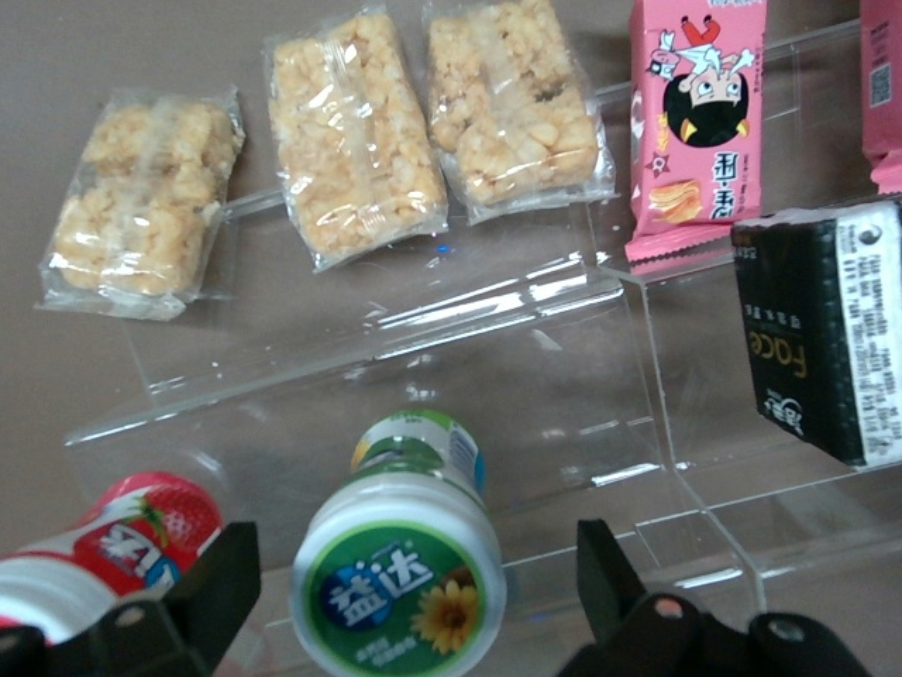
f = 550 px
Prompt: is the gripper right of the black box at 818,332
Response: nope

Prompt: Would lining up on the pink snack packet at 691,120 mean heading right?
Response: yep

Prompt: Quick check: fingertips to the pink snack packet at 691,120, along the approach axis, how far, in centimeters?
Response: 7.8 cm more.

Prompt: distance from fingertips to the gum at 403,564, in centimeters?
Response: My estimate: 2.2 cm.

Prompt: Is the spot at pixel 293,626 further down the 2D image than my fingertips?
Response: Yep.

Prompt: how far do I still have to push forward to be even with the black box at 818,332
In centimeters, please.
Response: 0.9 cm forward.

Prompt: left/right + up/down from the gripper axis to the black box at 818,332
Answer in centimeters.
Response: It's 11.4 cm right and 5.5 cm up in the gripper's frame.

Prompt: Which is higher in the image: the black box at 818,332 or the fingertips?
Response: In the image, the black box at 818,332 appears higher than the fingertips.

